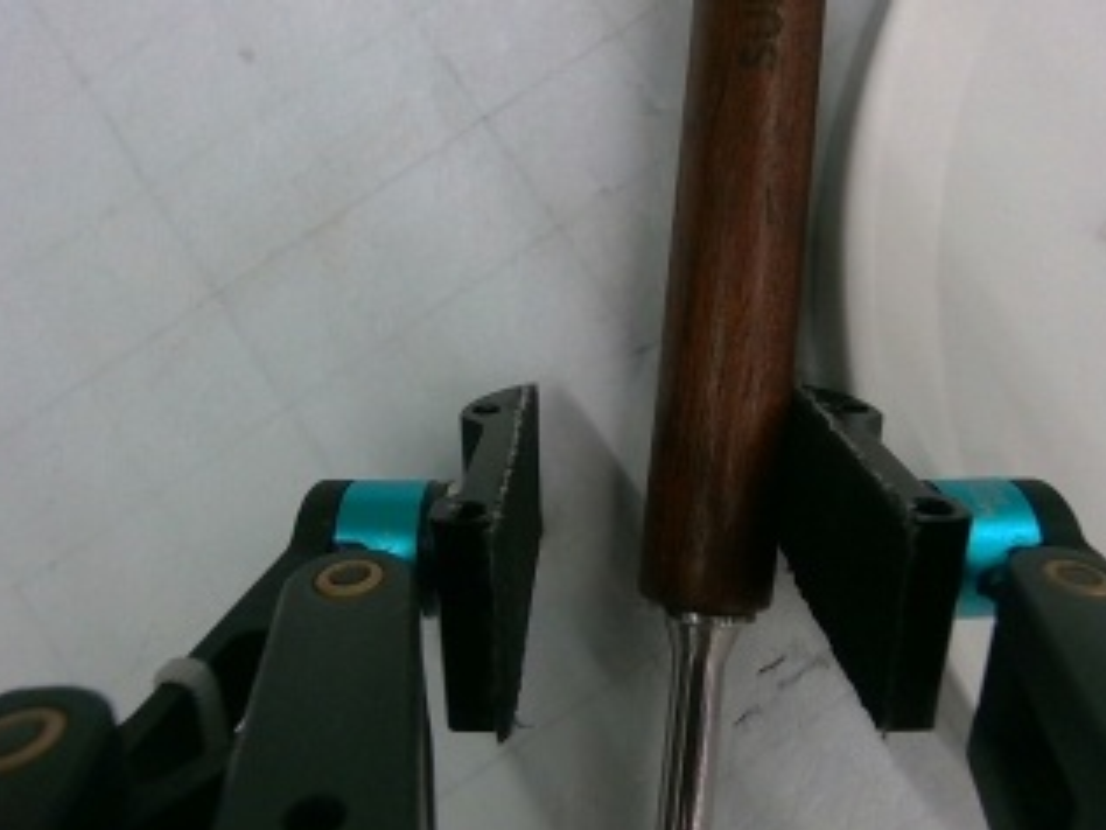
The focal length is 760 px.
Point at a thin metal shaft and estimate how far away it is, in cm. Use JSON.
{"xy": [701, 635], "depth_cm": 8.4}
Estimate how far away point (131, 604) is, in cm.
11.0
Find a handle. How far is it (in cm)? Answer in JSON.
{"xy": [768, 138], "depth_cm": 9.4}
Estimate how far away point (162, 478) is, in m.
0.110
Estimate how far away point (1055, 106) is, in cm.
9.6
